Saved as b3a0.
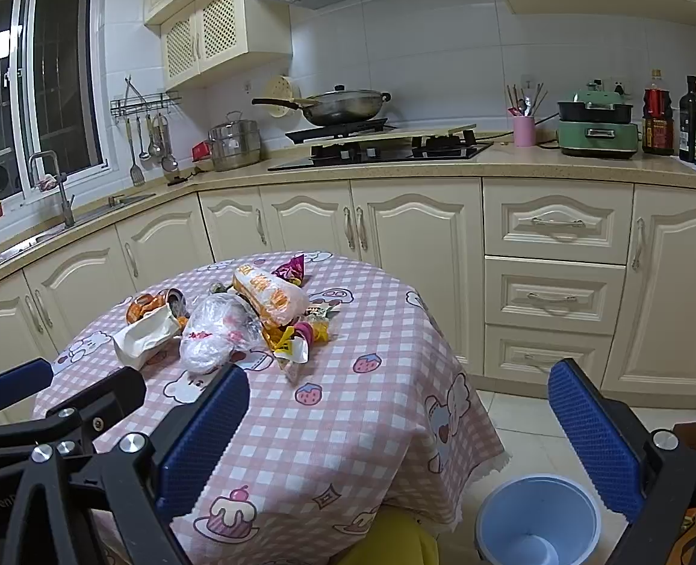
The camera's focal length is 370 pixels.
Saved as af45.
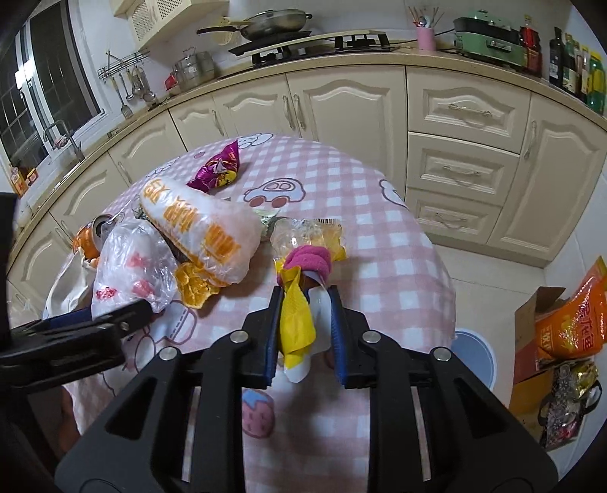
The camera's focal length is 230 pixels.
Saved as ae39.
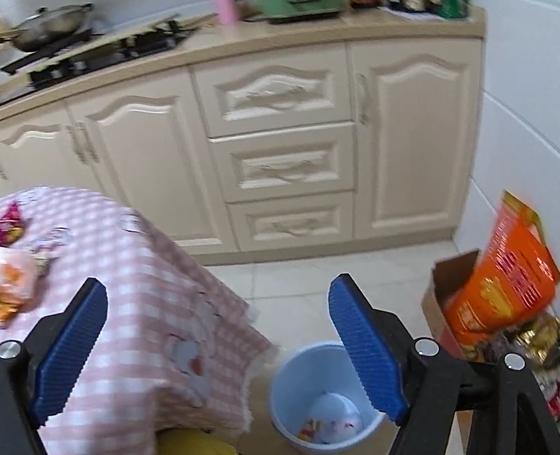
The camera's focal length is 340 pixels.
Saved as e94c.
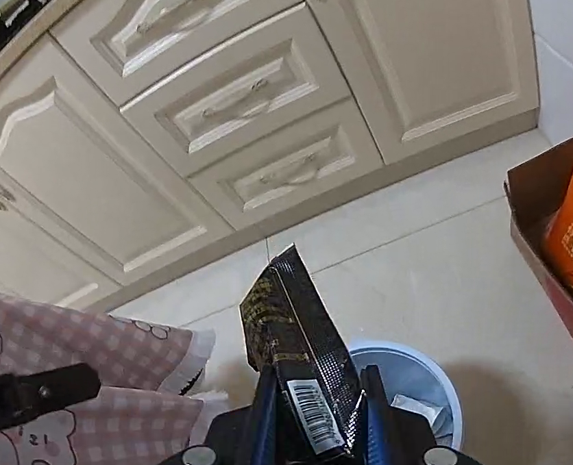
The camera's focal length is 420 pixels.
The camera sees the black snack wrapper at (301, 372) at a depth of 11.8 cm.
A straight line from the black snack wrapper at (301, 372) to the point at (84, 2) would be 72.3 cm long.
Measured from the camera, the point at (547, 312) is 68.0 cm away.
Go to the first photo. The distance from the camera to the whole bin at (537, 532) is 65.6 cm.
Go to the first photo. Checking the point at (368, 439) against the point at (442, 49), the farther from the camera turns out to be the point at (442, 49).
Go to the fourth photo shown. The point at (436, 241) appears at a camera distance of 88.2 cm.
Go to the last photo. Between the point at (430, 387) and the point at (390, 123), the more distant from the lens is the point at (390, 123).
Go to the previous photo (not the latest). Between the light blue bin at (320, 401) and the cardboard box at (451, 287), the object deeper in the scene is the cardboard box.
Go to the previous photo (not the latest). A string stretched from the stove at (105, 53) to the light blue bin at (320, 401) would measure 126.5 cm.
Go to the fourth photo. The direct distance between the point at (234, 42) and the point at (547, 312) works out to 75.5 cm.
